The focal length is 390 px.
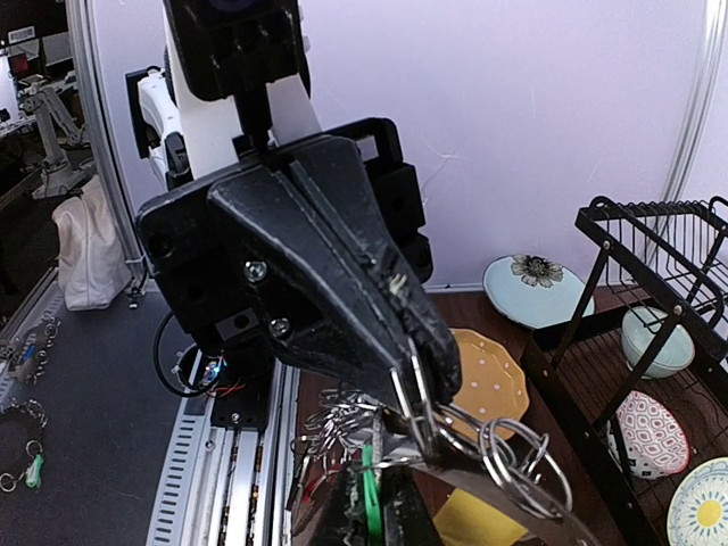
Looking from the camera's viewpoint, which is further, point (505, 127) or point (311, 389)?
point (505, 127)

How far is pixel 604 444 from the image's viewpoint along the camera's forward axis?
318 mm

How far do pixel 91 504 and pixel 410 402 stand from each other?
0.471 meters

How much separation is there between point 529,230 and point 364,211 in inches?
24.75

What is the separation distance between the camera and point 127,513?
0.308 metres

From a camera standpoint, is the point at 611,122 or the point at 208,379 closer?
the point at 208,379

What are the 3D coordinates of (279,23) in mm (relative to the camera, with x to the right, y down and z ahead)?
(-25, -68, 90)

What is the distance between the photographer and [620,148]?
0.560m

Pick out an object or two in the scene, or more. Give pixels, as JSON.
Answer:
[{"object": "keyring", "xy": [506, 461]}]

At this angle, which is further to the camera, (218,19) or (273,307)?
(273,307)

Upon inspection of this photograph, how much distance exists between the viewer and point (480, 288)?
0.671 meters

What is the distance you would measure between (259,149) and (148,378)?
47.1 cm

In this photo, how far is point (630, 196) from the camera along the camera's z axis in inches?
24.22

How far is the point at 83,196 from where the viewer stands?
1.877 feet

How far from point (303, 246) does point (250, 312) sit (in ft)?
0.220

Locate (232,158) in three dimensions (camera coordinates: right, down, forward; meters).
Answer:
(-0.048, -0.039, 0.127)

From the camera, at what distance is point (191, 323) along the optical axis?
0.127 metres

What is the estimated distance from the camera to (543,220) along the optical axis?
0.636m
